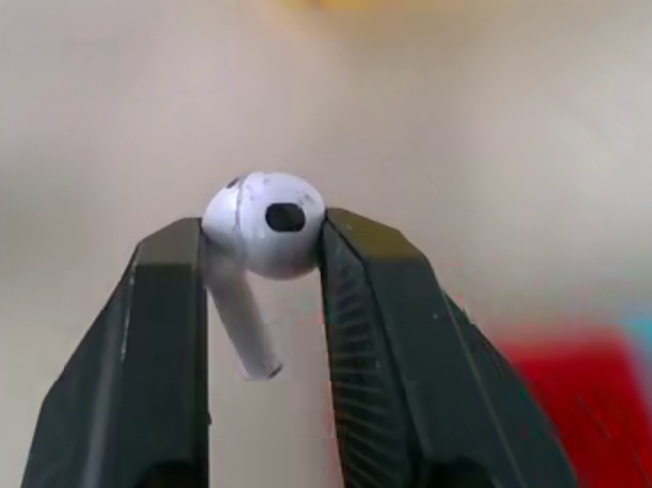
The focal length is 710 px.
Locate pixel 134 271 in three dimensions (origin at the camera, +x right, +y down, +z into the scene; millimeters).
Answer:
(-21, 3, 75)

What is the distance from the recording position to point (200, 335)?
6.9cm

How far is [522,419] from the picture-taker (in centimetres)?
6.5

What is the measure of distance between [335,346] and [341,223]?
1.6 centimetres

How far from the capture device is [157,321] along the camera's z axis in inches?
2.72

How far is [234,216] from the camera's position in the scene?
9.7 centimetres

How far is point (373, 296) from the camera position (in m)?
0.073

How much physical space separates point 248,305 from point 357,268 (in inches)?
1.31

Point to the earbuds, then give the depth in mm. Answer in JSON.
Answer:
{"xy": [269, 228], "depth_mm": 96}

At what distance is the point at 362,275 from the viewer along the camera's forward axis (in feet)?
0.254

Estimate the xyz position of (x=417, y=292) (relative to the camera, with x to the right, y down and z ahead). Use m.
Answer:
(0.009, 0.005, 0.074)

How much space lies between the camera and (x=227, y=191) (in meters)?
0.100

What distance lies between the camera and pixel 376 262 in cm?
7.8
